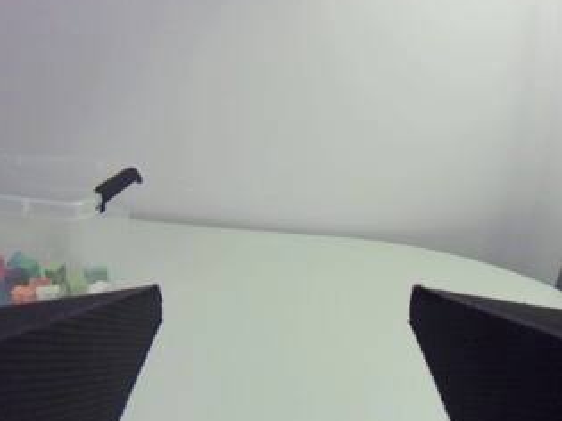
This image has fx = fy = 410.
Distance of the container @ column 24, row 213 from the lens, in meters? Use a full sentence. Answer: The container @ column 24, row 213 appears at a camera distance of 0.348 m.
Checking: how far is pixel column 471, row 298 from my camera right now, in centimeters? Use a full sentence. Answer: Measured from the camera, pixel column 471, row 298 is 8.6 cm away.
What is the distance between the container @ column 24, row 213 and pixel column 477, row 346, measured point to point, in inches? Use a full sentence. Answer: distance from the container @ column 24, row 213 to pixel column 477, row 346 is roughly 15.9 in
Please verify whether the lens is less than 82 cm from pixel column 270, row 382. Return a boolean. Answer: true
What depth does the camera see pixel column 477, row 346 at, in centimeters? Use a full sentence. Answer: The depth of pixel column 477, row 346 is 7.6 cm.
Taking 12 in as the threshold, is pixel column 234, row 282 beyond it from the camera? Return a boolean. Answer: true
